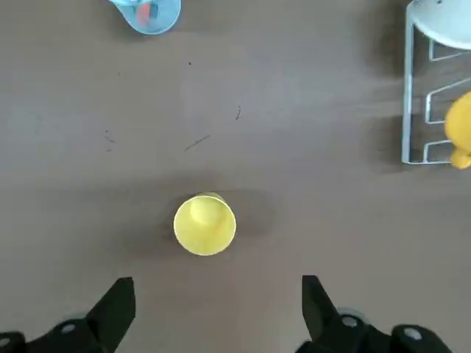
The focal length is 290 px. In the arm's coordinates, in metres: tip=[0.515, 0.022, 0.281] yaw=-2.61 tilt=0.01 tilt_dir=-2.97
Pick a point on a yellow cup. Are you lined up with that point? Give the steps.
Yellow cup: at (204, 220)
Going straight down, the gripper lands at: (228, 192)
Gap right in the image ≈ -0.034 m
Gap up in the image ≈ -0.038 m
Image right, in the arm's axes = (cos(yaw), sin(yaw)) = (cos(-2.61), sin(-2.61)) = (-0.862, -0.507)
Image up, in the arm's axes = (-sin(yaw), cos(yaw)) = (0.507, -0.862)
Move = gap right · image right + gap up · image up = -0.034 · (-0.862, -0.507) + (-0.038) · (0.507, -0.862) = (0.010, 0.050) m
New position = tip + move = (0.515, 0.022) + (0.010, 0.050) = (0.525, 0.072) m
Length of the move = √(0.010² + 0.050²) = 0.051 m
Lined up (within 0.02 m)? 0.051 ≥ 0.02, so no
